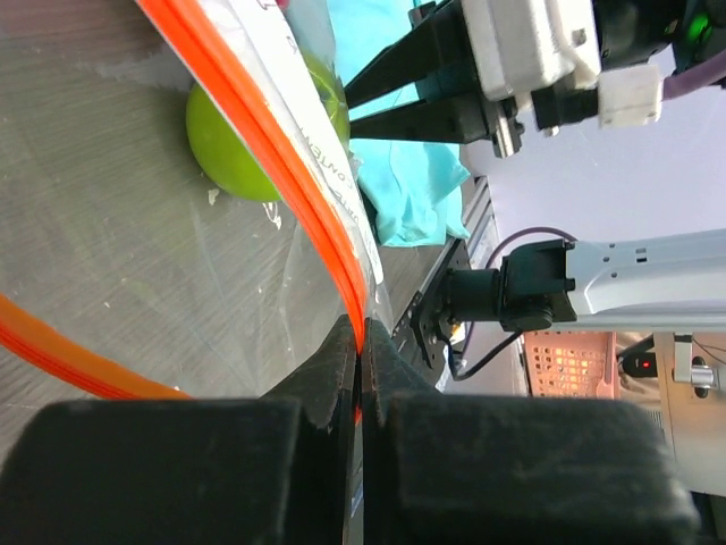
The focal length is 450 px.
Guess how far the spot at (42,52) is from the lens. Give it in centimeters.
~17.3 centimetres
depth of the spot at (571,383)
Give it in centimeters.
~94.0 centimetres
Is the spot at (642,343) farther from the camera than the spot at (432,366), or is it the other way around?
the spot at (642,343)
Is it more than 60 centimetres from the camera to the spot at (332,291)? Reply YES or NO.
NO
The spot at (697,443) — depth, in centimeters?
~95.9 centimetres
